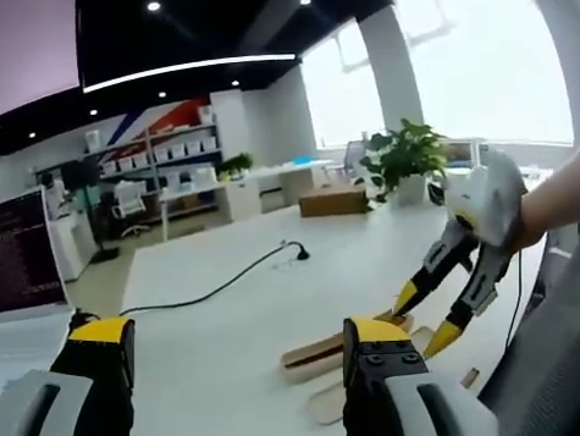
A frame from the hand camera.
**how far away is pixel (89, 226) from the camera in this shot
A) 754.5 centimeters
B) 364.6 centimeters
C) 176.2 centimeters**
B

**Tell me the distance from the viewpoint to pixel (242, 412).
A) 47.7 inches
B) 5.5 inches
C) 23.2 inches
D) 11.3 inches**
D

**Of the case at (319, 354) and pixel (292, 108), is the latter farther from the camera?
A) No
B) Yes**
B

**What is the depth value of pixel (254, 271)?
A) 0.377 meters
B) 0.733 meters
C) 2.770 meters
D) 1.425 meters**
B

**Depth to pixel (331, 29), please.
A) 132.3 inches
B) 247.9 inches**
A

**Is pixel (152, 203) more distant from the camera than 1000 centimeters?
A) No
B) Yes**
A

